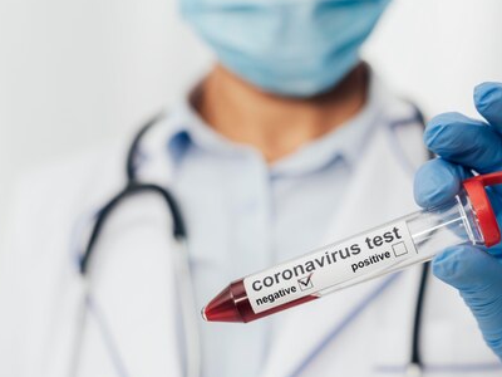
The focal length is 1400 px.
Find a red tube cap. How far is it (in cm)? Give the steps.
Position in the image: (485, 202)
Opposite edges: (487, 174), (487, 246)
Span in pixels = 246 − 174 = 72 px
Actual span ≈ 2.9 cm
Distance from the camera = focal length × actual span ÷ span in pixels = 1400 × 2.9 ÷ 72 = 56.4 cm
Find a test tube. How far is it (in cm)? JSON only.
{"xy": [363, 255], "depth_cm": 56.1}
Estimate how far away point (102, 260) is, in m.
0.78
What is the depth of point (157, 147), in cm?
80.1
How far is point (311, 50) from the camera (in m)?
0.74
